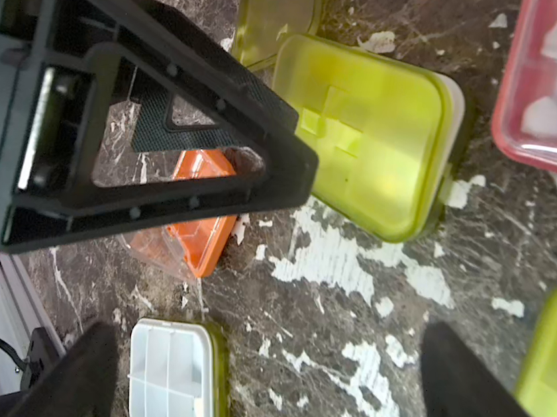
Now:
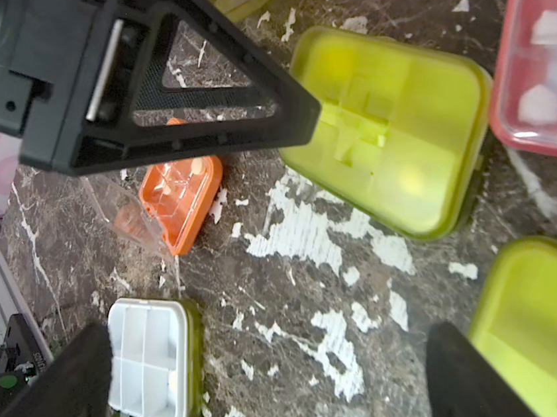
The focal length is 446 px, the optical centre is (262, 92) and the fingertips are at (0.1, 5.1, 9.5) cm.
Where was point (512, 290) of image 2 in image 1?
out of view
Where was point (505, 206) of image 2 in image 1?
[553, 240]
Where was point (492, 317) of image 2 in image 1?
[544, 364]
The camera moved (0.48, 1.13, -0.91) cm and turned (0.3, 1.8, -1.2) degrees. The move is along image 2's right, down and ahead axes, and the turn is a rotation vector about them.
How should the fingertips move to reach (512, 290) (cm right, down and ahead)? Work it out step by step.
Match in image 1: out of view, so can't triangulate
Depth by eye ≈ 15.0 cm
Right of the camera ≈ 8.4 cm
Down from the camera ≈ 6.2 cm
From the fingertips = (right, down, depth) - fingertips = (8.4, 6.2, 15.0) - (0.1, 5.1, 9.5) = (8.3, 1.1, 5.5) cm
Would closing now pinch that exact spot? no
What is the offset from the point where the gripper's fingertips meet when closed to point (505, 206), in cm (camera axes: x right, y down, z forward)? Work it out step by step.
Match in image 1: (553, 240)
Lens distortion: small
With the camera's turn undone = (553, 240) rotated by (-0.3, -1.8, 1.2) degrees = (531, 245)
Shift in y = 245 - 206 = 39 px
Pixels from centre = 245 - 92 = 153 px
Depth = (focal length * move down - pixels from centre * move ahead) / shift = (446 * 1.13 - 153 * (-0.91)) / 39 = (503.98 - (-139.23)) / 39 = 643.21 / 39 = 16.5 cm
Right of the camera ≈ 9.0 cm
Down from the camera ≈ 3.9 cm
From the fingertips = (right, down, depth) - fingertips = (9.0, 3.9, 16.5) - (0.1, 5.1, 9.5) = (8.9, -1.2, 7.0) cm
Would closing now pinch that exact spot? no
